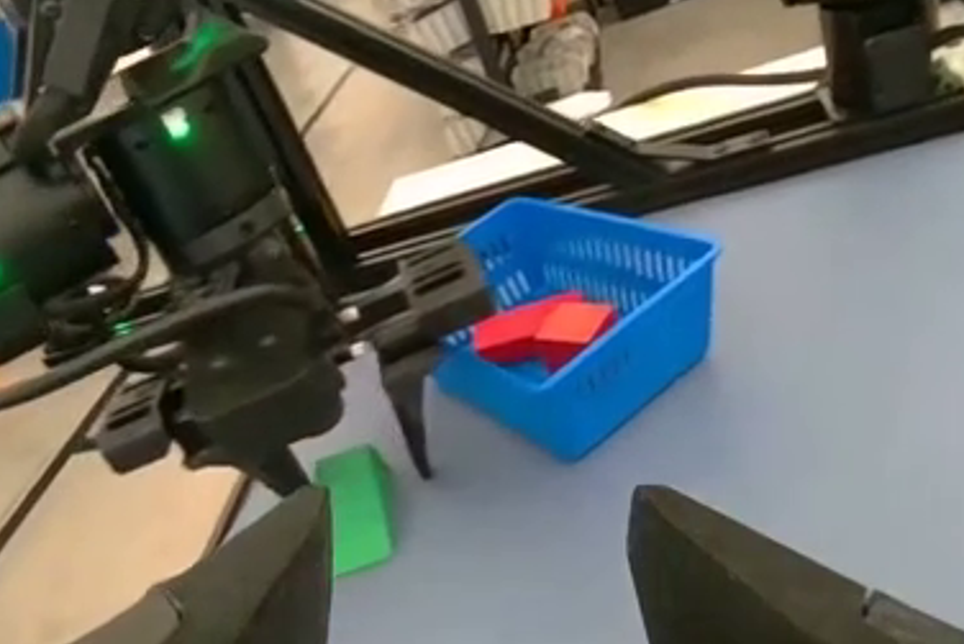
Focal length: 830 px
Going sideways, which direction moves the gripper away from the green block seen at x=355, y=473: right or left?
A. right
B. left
A.
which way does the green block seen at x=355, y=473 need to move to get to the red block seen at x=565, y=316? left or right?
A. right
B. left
A.
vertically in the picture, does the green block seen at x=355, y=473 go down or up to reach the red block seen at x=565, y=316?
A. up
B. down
A.
